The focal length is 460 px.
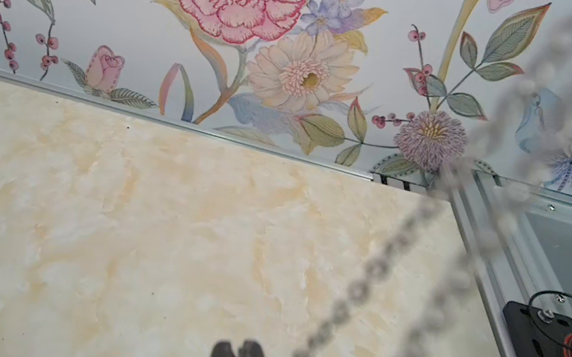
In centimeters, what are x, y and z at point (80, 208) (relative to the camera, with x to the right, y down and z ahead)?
(-19.7, 2.5, 42.7)

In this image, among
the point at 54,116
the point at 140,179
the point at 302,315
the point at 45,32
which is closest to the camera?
the point at 302,315

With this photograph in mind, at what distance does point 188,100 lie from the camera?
2.064 ft

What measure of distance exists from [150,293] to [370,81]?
0.368 metres

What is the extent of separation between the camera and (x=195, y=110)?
2.094 ft

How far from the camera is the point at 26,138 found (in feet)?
1.545

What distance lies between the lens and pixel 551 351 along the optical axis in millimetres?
455

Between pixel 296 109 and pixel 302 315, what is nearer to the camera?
pixel 302 315

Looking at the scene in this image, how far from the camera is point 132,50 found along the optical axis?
590 mm

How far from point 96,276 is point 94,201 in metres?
0.085

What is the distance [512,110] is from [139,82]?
0.491m

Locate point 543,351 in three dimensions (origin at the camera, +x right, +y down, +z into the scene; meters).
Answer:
(0.221, 0.136, 0.453)

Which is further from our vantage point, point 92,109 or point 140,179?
point 92,109

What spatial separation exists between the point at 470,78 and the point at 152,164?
39.8 cm

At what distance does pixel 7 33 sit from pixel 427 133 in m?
0.592

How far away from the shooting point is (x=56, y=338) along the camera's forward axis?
34.0 cm

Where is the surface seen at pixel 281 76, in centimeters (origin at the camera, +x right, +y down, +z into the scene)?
(-0.8, -13.0, 59.8)

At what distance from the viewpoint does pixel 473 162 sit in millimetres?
658

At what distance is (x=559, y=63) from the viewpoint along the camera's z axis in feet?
1.865

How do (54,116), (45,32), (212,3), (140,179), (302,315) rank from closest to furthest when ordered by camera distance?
(302,315) < (140,179) < (54,116) < (212,3) < (45,32)

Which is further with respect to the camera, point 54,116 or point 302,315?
point 54,116

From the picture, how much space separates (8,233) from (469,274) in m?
0.443

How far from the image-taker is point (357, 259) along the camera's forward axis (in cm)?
48.2
